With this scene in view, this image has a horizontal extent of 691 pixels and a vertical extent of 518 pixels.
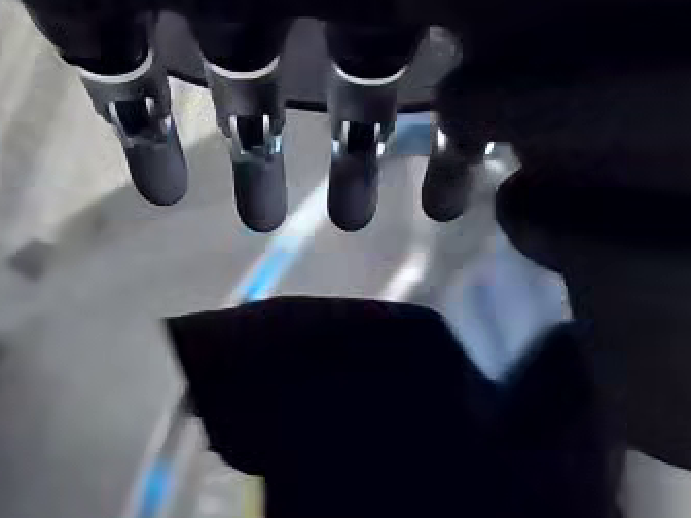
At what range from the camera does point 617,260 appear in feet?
0.204

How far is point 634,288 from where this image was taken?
0.063 m

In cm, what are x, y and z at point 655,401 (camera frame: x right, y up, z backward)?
(3.6, -1.7, -7.0)

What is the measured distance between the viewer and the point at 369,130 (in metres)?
0.153

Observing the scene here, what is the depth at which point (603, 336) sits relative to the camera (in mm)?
70

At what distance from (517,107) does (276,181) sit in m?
0.115

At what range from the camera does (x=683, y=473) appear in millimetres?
73

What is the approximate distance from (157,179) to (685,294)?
0.138m

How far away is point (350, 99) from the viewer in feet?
0.467

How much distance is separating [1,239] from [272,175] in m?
0.312

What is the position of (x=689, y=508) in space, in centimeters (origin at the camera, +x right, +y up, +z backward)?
(4.4, -3.2, -7.5)

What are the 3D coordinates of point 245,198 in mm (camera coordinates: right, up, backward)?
(-27, 16, -175)

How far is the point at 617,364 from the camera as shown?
2.79 inches

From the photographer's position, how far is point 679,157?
55 millimetres

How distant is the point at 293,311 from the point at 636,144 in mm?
146

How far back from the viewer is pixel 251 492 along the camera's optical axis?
0.191m

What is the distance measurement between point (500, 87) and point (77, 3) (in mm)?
61
